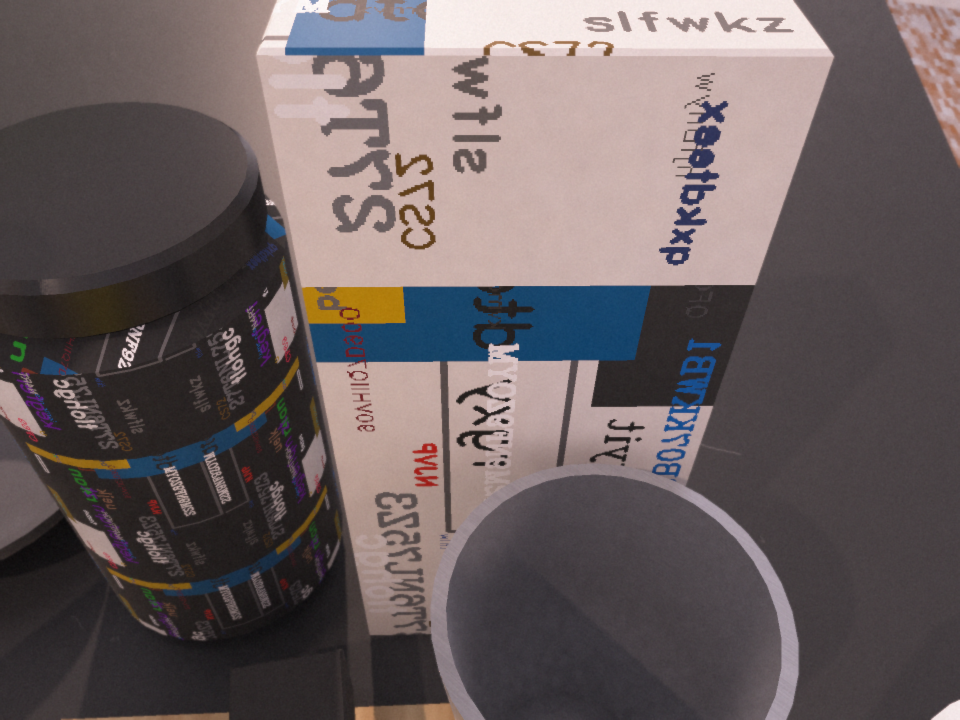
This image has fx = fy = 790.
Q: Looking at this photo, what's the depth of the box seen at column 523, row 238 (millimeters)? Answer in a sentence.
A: The depth of the box seen at column 523, row 238 is 138 millimetres.
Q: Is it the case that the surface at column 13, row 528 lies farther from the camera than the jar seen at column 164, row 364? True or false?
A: True.
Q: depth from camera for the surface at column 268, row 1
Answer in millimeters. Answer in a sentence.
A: The estimated depth of the surface at column 268, row 1 from the camera is 589 millimetres.
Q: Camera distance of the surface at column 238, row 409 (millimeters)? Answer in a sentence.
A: The distance between the lens and the surface at column 238, row 409 is 182 millimetres.
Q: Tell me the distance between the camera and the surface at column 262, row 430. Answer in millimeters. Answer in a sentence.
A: The surface at column 262, row 430 is at a depth of 193 millimetres.
